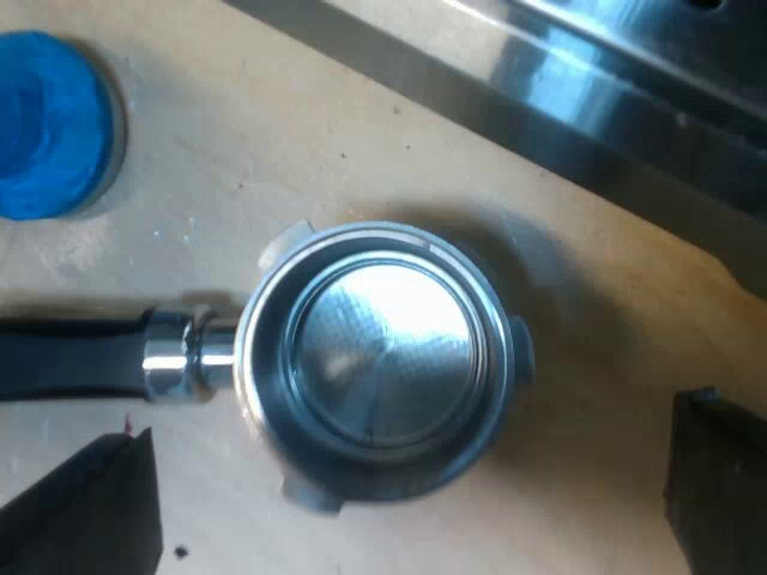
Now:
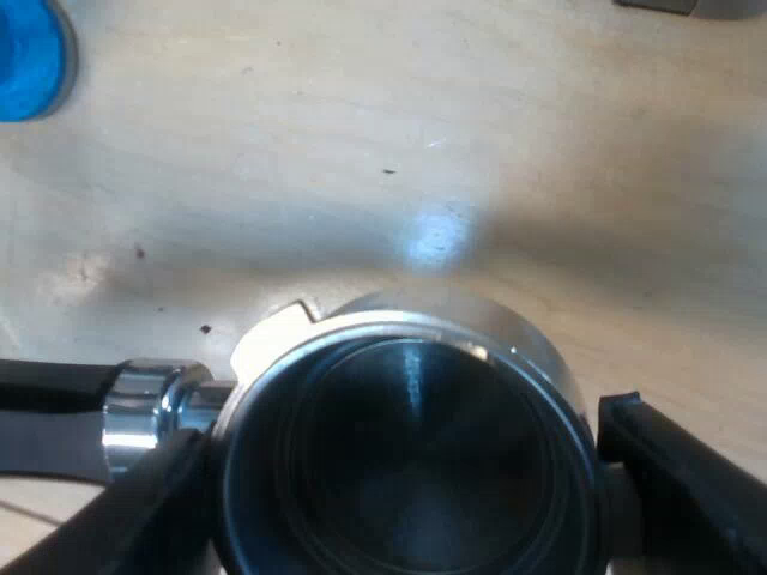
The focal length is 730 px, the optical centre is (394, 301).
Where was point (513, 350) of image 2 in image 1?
moved
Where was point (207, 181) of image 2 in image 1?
hidden
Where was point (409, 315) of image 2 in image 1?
moved
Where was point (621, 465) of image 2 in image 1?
on the gripper
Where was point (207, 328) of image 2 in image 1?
[185, 547]
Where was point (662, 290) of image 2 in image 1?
out of view
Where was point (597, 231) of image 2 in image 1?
out of view
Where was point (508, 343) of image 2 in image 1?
moved
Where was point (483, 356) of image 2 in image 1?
moved
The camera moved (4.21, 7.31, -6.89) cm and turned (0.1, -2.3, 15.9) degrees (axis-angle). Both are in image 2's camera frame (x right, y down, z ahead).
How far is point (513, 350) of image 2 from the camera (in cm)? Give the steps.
In image 1: it moved, so can't triangulate
Depth by eye ≈ 10.0 cm
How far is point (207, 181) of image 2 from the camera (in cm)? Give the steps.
In image 1: hidden, so can't triangulate
Depth by eye ≈ 27.3 cm
